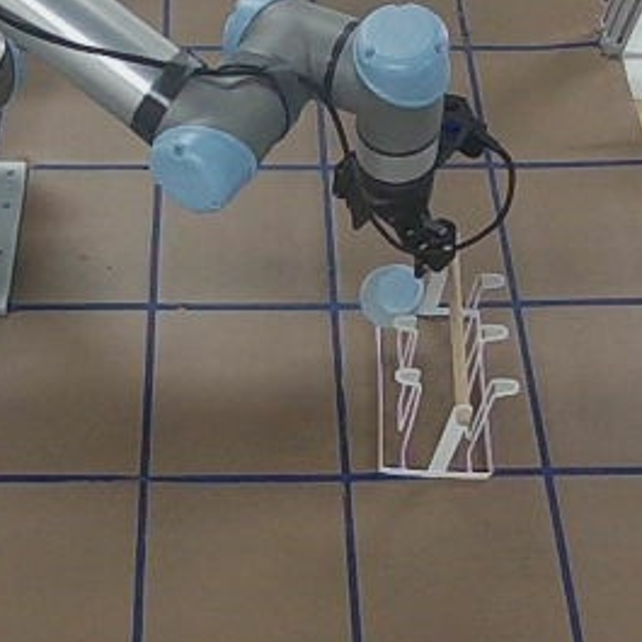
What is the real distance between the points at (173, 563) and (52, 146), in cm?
65.0
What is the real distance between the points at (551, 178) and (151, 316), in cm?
60.9
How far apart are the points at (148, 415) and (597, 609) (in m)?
0.556
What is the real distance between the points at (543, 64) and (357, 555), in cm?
85.2
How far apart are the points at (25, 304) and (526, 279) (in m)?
0.669
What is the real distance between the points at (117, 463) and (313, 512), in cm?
24.0
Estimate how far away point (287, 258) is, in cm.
122.0
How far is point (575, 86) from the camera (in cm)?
137.2
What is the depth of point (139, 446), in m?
1.082
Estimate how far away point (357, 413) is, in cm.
110.2
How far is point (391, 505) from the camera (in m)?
1.043
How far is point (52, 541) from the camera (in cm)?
102.6
